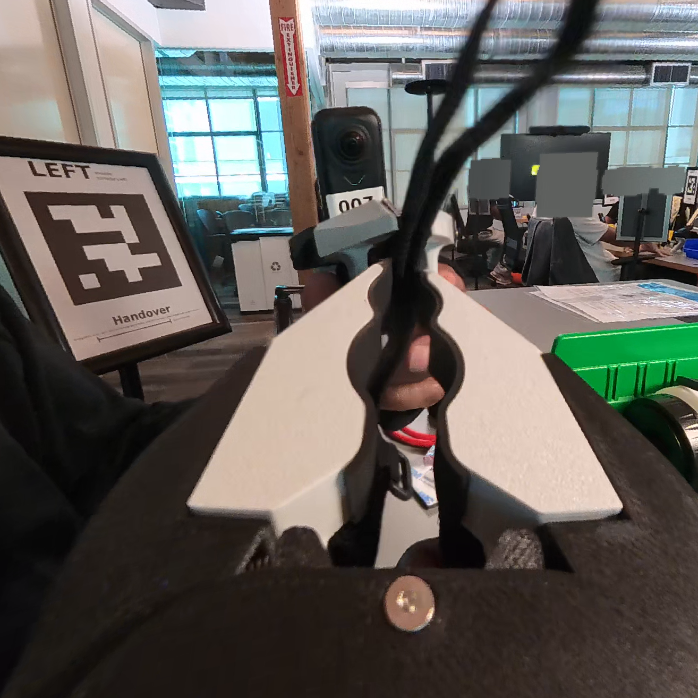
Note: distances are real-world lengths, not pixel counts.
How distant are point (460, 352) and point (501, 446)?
0.085ft

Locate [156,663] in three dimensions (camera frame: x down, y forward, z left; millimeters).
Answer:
(33, 52, 19)

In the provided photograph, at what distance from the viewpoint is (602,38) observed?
4101mm

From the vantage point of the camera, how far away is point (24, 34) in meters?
2.434

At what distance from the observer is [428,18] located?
3.890 meters

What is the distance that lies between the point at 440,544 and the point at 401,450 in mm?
108

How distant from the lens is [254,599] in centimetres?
5.6

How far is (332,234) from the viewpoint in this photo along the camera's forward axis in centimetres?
17.5

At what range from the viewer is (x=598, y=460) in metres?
0.069

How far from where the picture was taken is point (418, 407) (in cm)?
23.7

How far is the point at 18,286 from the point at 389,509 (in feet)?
1.641

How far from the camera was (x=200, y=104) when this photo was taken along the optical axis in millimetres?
4715

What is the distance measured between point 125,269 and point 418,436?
493 millimetres

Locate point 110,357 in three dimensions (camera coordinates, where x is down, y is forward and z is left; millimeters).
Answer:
(5, 597, 291)

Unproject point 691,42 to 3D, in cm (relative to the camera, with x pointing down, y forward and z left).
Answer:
(-353.1, 407.1, -395.7)

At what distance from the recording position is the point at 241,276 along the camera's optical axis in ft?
13.503
